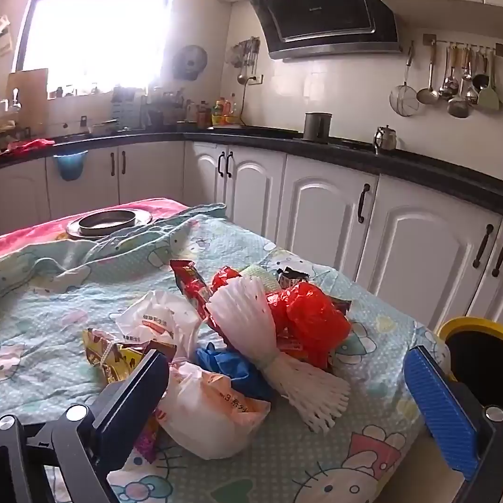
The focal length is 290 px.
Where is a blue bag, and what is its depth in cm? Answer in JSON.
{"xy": [232, 366], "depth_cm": 20.5}
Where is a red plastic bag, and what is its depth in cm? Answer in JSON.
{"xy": [312, 319], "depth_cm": 22.6}
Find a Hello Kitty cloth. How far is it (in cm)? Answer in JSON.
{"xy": [283, 483], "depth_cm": 16.6}
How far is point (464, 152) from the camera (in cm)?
101.6
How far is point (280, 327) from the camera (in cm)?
23.7
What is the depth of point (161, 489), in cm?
14.5
